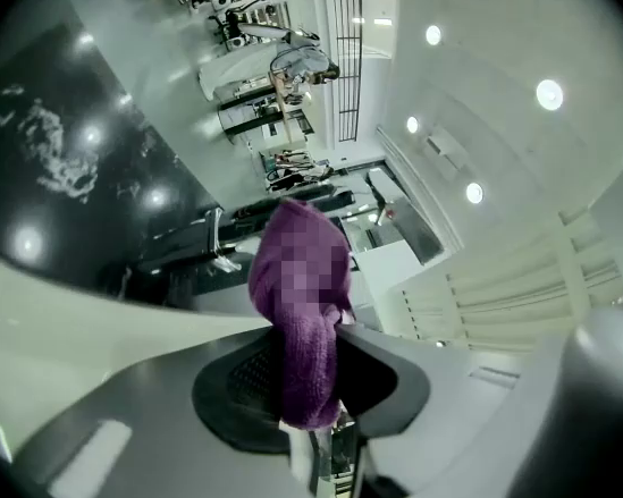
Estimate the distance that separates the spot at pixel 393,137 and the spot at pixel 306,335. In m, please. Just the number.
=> 7.38
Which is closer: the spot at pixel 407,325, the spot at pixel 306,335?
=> spot at pixel 306,335
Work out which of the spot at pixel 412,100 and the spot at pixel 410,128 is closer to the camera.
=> spot at pixel 412,100
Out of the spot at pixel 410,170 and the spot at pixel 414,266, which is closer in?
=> spot at pixel 414,266
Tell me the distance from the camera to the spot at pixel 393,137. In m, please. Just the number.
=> 5.37
